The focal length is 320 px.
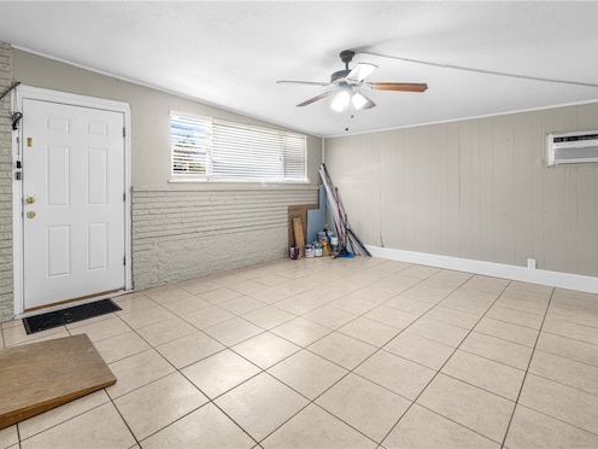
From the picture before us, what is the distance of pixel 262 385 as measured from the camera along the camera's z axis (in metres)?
2.16

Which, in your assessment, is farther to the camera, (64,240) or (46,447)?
(64,240)

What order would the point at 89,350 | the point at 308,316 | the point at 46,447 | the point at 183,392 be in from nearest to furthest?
1. the point at 46,447
2. the point at 183,392
3. the point at 89,350
4. the point at 308,316

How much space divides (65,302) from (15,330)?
611mm

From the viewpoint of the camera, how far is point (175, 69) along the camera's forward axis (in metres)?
3.55

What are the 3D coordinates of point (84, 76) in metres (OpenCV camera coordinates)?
(-2.46, -1.69, 3.52)

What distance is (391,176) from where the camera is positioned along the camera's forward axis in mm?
6019

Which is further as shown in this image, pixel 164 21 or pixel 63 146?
pixel 63 146

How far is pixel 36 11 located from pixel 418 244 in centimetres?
574

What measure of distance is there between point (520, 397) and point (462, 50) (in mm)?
2747

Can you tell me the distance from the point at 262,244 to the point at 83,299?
113 inches

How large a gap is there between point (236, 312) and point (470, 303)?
2.66 m

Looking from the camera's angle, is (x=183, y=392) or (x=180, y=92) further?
(x=180, y=92)

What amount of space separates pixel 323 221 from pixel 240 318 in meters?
4.01

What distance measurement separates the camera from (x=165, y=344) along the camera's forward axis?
2682 mm

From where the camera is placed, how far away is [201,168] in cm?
478

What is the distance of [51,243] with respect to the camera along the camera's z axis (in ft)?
10.9

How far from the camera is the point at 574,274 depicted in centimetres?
447

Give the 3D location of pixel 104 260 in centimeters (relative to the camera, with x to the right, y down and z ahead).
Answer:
(-238, 43, 376)

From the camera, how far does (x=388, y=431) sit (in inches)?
70.7

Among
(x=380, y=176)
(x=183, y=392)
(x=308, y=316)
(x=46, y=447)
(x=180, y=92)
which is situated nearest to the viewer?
(x=46, y=447)

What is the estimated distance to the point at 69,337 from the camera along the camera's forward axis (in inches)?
106

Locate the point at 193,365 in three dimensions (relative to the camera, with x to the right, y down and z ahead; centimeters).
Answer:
(-80, 106, 238)
